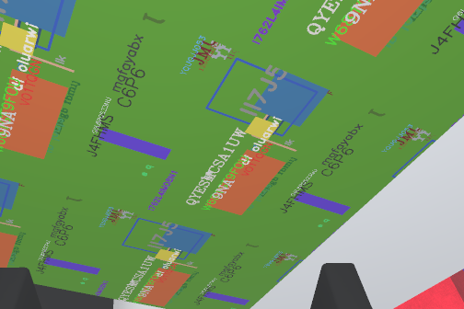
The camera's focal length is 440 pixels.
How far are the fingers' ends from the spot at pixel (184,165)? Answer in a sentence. The Euclidean distance from the gripper fingertips to the spot at pixel (184,165) is 2.6 inches.
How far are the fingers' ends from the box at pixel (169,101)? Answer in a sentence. The Euclidean distance from the gripper fingertips to the box is 2.8 inches.
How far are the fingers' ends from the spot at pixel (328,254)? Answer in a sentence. The Euclidean distance from the gripper fingertips to the spot at pixel (328,254) is 9.5 inches.
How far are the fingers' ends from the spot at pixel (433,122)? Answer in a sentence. The Euclidean distance from the gripper fingertips to the spot at pixel (433,122) is 5.0 inches.
